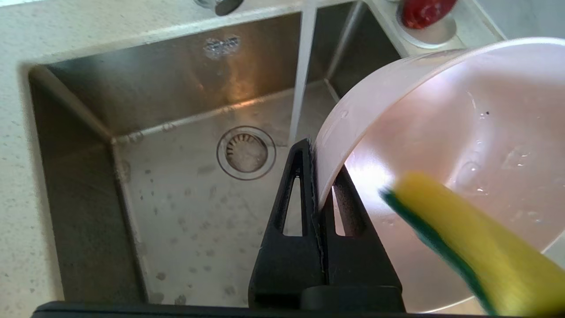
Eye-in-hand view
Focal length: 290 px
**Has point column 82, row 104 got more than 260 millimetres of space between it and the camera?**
yes

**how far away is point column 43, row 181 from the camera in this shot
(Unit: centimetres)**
Its depth is about 30.8 centimetres.

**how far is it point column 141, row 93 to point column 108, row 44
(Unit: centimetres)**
Best guess: 10.6 centimetres.

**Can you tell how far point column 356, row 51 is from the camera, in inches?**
Depth: 21.1 inches.

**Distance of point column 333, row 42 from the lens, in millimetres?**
Close to 552 millimetres.

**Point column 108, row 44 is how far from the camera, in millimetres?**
The camera is 368 millimetres from point column 108, row 44.

